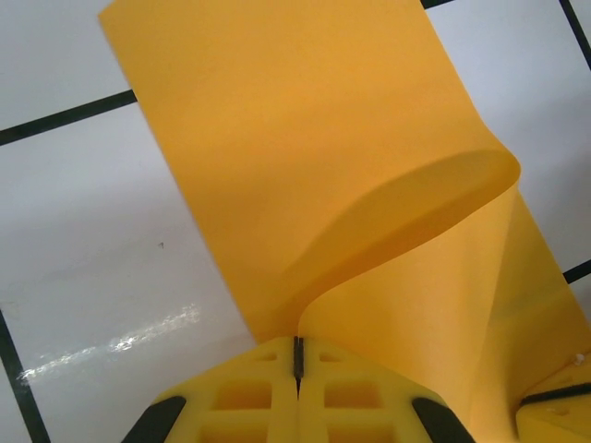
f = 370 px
does point (355, 218) sit further than 20 cm away from the lens
Answer in JSON.

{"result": false}

Can you estimate how far the sheet at (305, 137) is from point (355, 218), in cm? Answer in JSON.

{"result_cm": 2.8}

Can you tell if point (282, 372) is closer to the camera than point (314, 64)? Answer in JSON.

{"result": true}

How distant is point (48, 364) from point (574, 419), in cm? Answer in JSON.

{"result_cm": 13.3}

In this picture, how far from the camera is the sheet at (305, 137), in cm? Answer in JSON.

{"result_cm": 10.7}

Distance of point (95, 168) relative to point (314, 64), in cm? Answer in JSON.

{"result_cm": 7.0}

